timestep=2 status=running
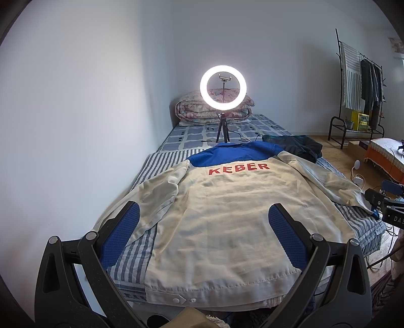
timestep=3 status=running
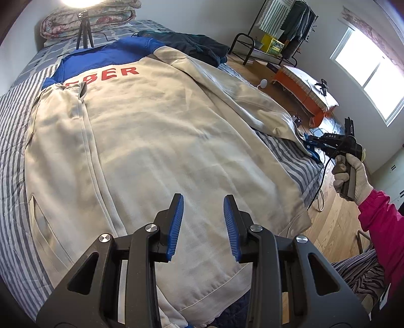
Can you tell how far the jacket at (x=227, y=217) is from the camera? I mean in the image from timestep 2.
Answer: 0.46 metres
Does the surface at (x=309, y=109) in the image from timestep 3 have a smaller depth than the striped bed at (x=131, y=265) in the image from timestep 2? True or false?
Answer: false
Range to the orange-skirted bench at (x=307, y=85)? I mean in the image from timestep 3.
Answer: 1.27 metres
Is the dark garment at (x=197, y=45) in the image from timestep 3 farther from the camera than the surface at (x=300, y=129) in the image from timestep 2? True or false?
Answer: false
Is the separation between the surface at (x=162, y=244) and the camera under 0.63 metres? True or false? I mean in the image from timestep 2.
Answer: true
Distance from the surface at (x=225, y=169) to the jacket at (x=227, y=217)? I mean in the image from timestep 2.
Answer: 0.29 metres
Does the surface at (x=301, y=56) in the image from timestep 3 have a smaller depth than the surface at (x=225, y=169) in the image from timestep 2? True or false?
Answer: false
